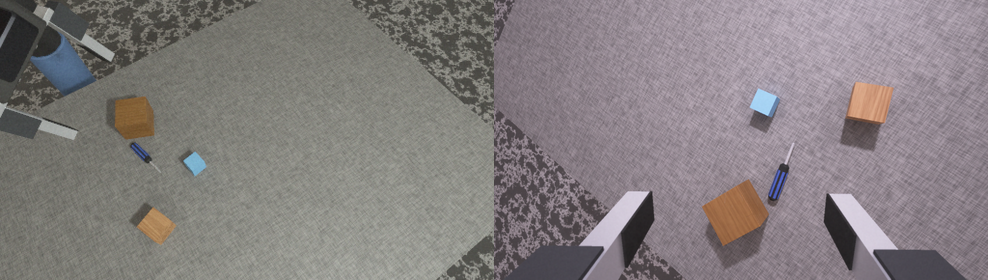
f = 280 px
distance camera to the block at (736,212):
0.34 meters.
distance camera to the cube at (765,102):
0.35 meters.
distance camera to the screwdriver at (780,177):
0.36 meters.
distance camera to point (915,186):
0.33 meters.
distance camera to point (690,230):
0.42 meters.
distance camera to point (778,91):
0.38 meters.
